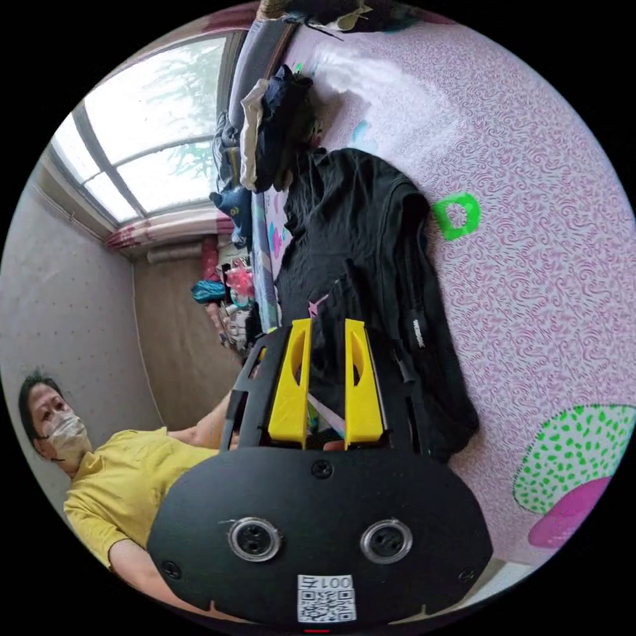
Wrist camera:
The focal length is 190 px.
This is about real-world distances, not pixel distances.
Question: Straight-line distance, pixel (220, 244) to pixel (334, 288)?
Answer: The direct distance between pixel (220, 244) and pixel (334, 288) works out to 2.93 m.

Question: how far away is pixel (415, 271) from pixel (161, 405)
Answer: The direct distance between pixel (161, 405) and pixel (415, 271) works out to 4.11 m.

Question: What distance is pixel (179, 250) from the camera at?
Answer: Pixel (179, 250) has a depth from the camera of 2.46 m.

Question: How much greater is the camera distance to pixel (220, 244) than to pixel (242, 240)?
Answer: From the camera, pixel (220, 244) is more distant than pixel (242, 240) by 1.27 m.

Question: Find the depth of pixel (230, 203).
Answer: Pixel (230, 203) appears at a camera distance of 1.04 m.

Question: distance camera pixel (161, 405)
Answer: The range from the camera to pixel (161, 405) is 2.49 m.

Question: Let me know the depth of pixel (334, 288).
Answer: In this image, the depth of pixel (334, 288) is roughly 0.33 m.

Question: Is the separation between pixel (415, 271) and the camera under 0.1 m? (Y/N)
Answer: N

